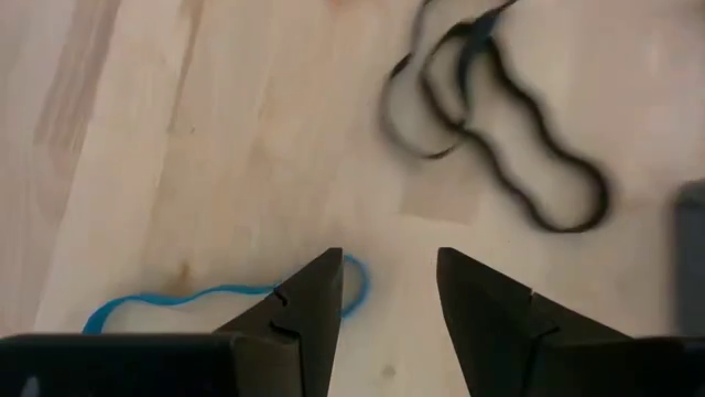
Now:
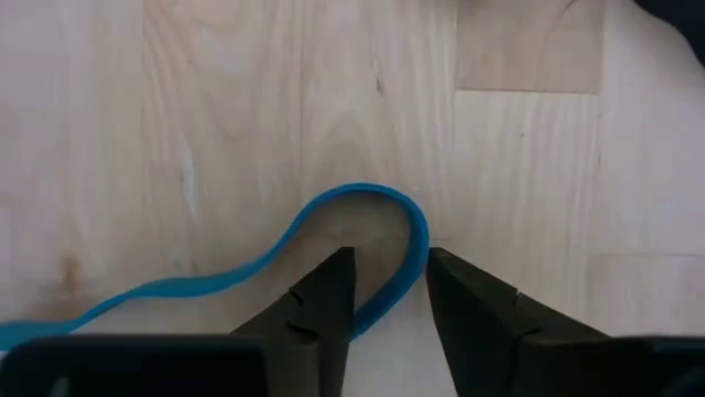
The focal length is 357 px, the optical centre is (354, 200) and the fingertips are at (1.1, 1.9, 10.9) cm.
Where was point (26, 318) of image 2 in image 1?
[158, 290]
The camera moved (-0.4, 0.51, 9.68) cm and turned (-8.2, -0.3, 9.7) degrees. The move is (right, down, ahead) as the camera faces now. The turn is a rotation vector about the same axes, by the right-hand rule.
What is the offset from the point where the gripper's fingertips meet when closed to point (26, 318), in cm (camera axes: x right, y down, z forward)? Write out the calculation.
Same point in image 1: (158, 290)
Lens distortion: small
Corrected for the turn = (158, 290) rotated by (8.2, 0.3, -9.7) degrees = (180, 267)
Parallax in x = 180 − 26 = 154 px
Pixels from centre = 180 − 354 = -174 px
Depth = (focal length × move right − pixels from centre × move ahead) ÷ parallax = (357 × (-0.4) − (-174) × 9.68) ÷ 154 = (-142.8 − (-1684.32)) ÷ 154 = 1541.52 ÷ 154 = 10.0 cm
Right of the camera = (x − centre x) × depth ÷ focal length = (26 − 354) × 10.0 ÷ 357 = -9.2 cm
Down from the camera = (y − centre y) × depth ÷ focal length = (318 − 200) × 10.0 ÷ 357 = 3.3 cm
From the fingertips = (right, down, depth) − fingertips = (-9.2, 3.3, 10.0) − (1.1, 1.9, 10.9) = (-10.3, 1.4, -0.9) cm
Is that point where the fingertips would close? no
